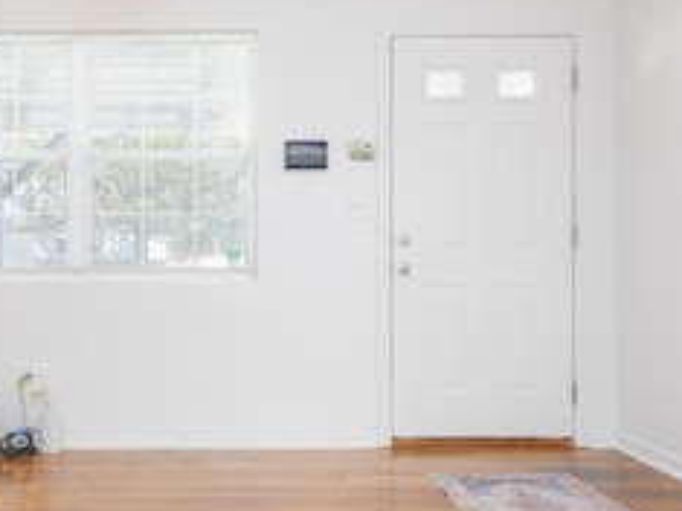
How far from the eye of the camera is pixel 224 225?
4.20 metres

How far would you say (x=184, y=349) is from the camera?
4060mm

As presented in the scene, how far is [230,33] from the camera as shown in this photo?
13.6ft

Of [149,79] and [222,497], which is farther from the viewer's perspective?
[149,79]

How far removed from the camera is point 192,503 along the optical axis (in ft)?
10.4

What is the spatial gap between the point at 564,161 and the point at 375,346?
142cm

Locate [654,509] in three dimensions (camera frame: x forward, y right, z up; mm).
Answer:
(3357, 1203, -1014)

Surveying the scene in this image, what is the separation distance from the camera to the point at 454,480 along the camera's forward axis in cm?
367

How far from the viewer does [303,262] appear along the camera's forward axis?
4.18 m

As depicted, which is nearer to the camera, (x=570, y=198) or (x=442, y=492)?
(x=442, y=492)

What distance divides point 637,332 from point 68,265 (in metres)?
2.97

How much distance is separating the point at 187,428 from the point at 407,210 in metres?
1.66

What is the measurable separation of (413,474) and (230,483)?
87 centimetres

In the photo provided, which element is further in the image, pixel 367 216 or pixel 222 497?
pixel 367 216

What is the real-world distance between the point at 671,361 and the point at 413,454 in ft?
4.24

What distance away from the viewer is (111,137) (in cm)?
409

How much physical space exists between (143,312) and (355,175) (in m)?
1.35

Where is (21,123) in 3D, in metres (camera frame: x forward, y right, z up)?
(4.02, -1.76, 0.72)

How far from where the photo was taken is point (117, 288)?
4007mm

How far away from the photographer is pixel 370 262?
4.24 meters

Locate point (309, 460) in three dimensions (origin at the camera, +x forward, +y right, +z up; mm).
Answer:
(3934, -193, -1030)
